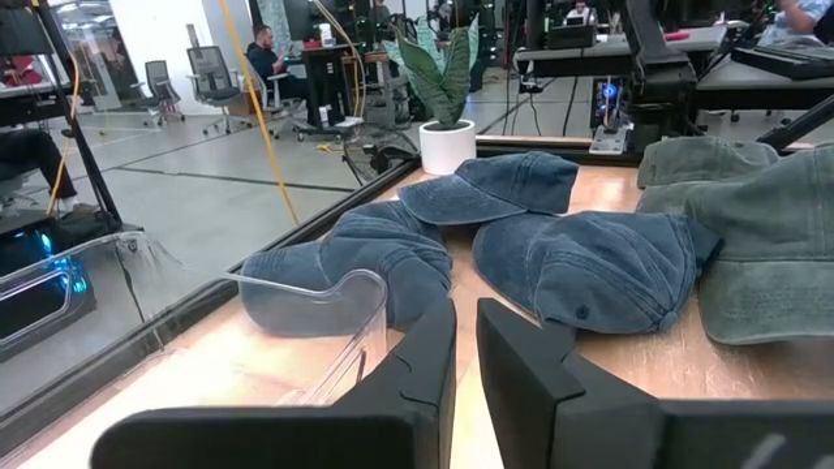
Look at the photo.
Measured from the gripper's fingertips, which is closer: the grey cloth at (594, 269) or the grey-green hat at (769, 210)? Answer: the grey cloth
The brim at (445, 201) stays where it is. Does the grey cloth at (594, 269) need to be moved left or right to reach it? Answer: left
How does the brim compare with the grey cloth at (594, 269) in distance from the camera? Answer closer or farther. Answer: farther
